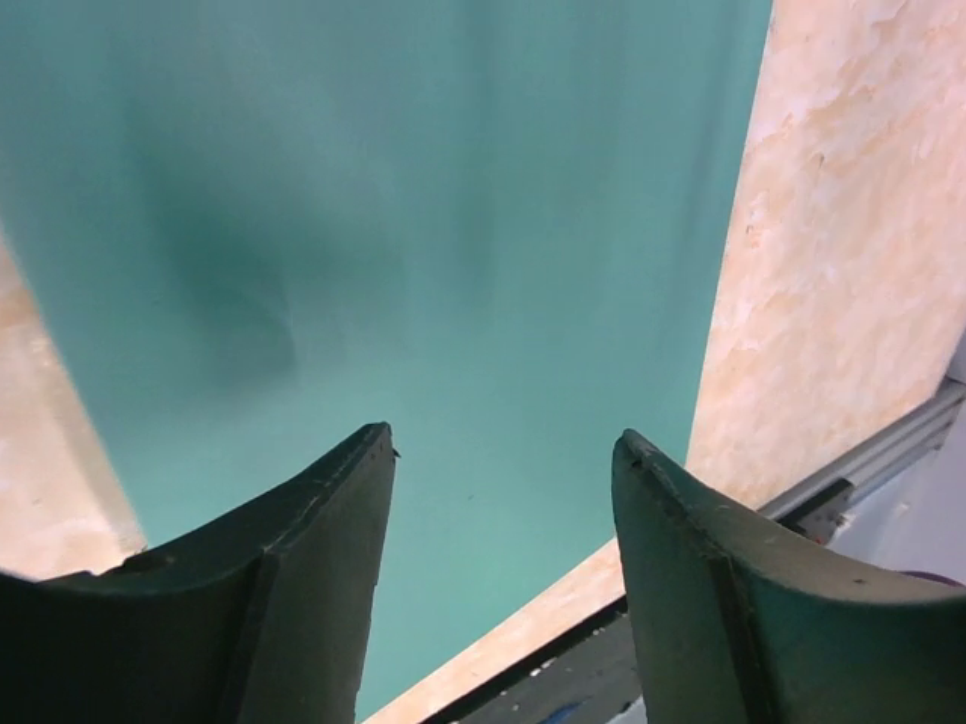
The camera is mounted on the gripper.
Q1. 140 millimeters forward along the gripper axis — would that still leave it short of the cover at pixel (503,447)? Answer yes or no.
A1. No

